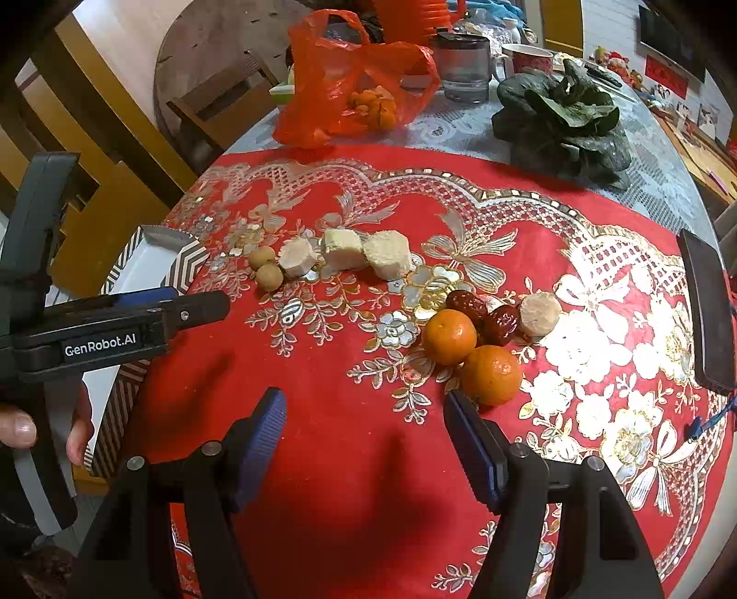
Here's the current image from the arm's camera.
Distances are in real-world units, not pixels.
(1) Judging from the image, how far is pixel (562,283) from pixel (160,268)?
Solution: 45.7 cm
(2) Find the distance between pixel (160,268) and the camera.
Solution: 31.8 cm
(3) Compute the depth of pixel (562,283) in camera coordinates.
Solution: 16.7 cm
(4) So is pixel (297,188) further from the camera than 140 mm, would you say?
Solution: yes
